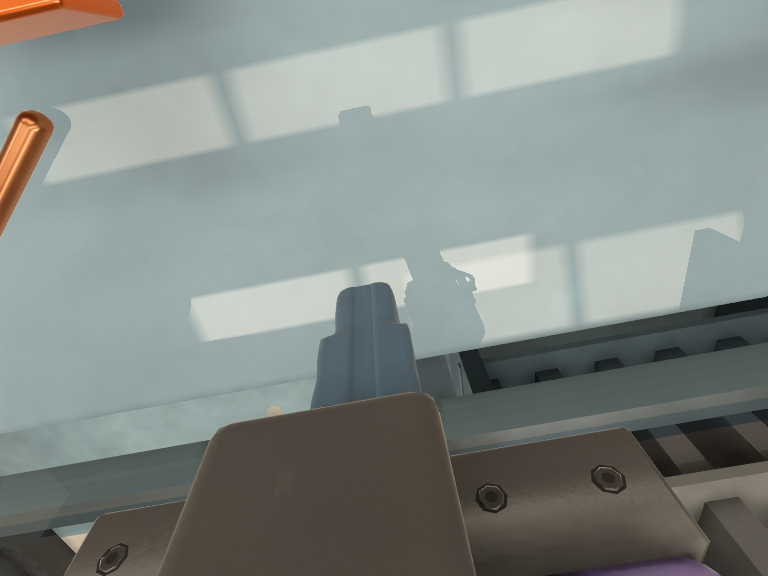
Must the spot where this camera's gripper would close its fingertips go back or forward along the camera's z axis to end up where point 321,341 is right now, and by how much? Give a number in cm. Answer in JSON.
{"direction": "back", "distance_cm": 3.4}

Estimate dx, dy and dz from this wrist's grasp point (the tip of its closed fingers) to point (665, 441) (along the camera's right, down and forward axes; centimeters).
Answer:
(59.7, 31.2, 70.3)

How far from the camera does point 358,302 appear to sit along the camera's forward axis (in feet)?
0.460

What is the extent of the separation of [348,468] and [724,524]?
970 millimetres

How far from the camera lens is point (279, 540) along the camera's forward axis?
41mm

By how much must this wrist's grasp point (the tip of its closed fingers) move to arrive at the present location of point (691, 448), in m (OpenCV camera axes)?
(0.634, 0.318, 0.679)

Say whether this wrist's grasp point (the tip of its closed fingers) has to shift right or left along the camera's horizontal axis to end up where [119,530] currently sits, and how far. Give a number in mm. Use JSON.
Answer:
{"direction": "left", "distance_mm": 40}

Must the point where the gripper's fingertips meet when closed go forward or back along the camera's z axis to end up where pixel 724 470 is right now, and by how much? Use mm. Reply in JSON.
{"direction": "forward", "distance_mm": 570}

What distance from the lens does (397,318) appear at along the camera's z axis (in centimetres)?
13.7

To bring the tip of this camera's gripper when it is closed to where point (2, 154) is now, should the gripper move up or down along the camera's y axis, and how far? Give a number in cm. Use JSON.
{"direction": "up", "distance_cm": 7.6}

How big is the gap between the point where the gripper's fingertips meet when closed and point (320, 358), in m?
0.044

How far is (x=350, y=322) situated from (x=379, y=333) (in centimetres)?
1.3

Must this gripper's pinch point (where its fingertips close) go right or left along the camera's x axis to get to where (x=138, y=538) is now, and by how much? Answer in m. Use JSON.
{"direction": "left", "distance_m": 0.036}

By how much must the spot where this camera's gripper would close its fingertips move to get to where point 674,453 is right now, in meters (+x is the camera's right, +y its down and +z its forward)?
(0.597, 0.327, 0.677)

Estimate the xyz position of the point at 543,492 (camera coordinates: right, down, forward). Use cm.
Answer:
(2.4, 3.1, 6.2)

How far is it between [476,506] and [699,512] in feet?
3.220

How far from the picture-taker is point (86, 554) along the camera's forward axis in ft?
0.220

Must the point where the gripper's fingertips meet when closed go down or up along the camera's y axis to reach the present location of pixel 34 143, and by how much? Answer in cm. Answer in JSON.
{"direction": "up", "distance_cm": 8.2}

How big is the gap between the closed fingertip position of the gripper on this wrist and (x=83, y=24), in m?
0.174

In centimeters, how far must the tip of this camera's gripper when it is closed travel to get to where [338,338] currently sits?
3.6
